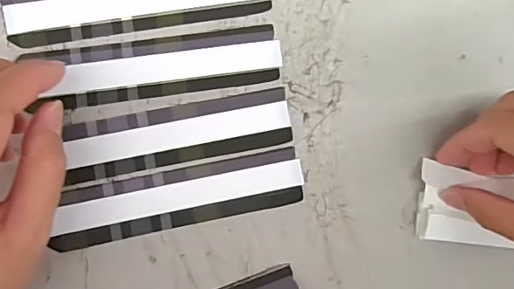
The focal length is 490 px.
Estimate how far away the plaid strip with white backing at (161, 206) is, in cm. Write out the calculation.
Edge pixels: (54, 224), (302, 172)
Actual size ≈ 14.0 cm
Apparent size = √((302 - 54)² + (224 - 172)²) = 253 px
Depth = focal length · actual size / apparent size = 490 · 14.0 / 253 = 27.1 cm
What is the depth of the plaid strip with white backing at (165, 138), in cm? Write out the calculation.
Edge pixels: (66, 156), (287, 112)
Actual size ≈ 12.4 cm
Apparent size = √((287 - 66)² + (156 - 112)²) = 225 px
Depth = focal length · actual size / apparent size = 490 · 12.4 / 225 = 27.0 cm
